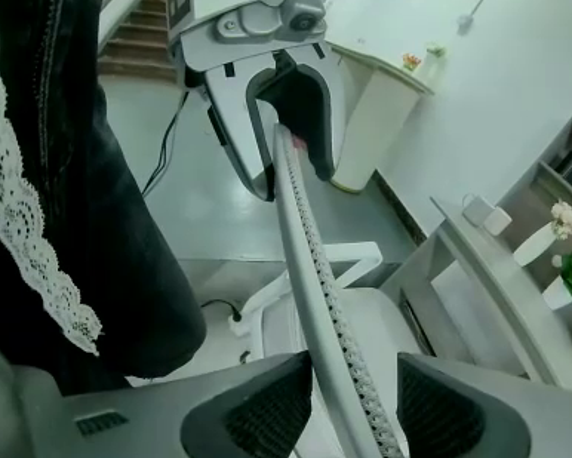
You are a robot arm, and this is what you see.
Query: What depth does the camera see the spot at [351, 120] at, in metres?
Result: Around 1.230 metres.
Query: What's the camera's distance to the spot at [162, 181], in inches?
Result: The depth is 38.7 inches.
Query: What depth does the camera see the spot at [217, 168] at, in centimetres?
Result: Somewhere near 115.0 centimetres.
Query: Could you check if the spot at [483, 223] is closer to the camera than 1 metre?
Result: yep
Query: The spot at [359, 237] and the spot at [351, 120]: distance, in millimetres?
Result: Somewhere around 712 millimetres.
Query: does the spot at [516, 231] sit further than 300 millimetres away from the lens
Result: yep
